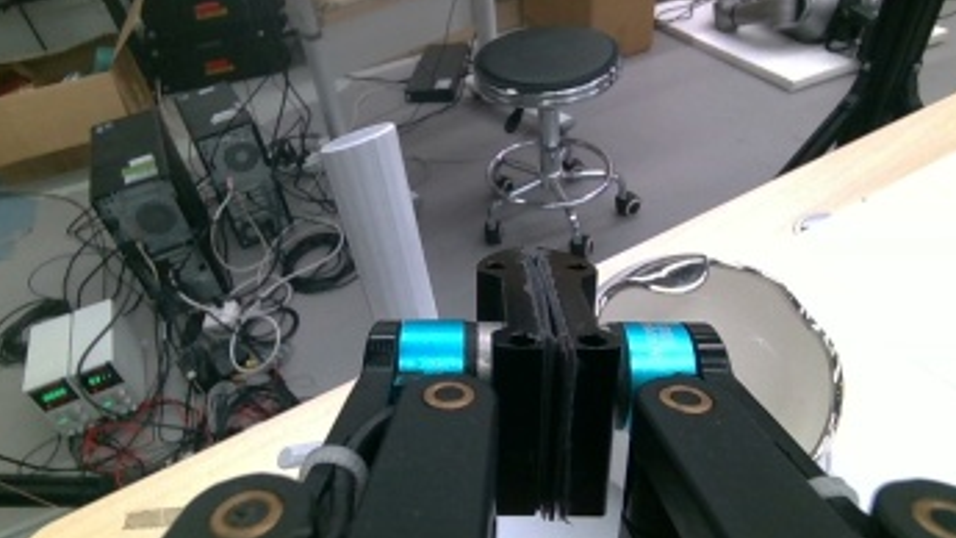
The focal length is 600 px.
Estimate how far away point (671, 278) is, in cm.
30.3
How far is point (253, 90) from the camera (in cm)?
248.4
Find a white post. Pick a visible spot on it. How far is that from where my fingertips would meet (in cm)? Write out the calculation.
Where the fingertips would meet: at (525, 311), depth ~ 11.4 cm
White post: at (378, 226), depth ~ 15.8 cm
Ahead = object depth - fingertip depth = 15.8 - 11.4 = 4.4 cm
Right of the fingertips ~ -3.5 cm
Down from the fingertips ~ -2.0 cm
Total distance = sqrt(ahead**2 + right**2 + down**2) = sqrt(4.4**2 + (-3.5)**2 + (-2.0)**2) = 6.0 cm
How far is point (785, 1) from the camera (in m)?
2.090
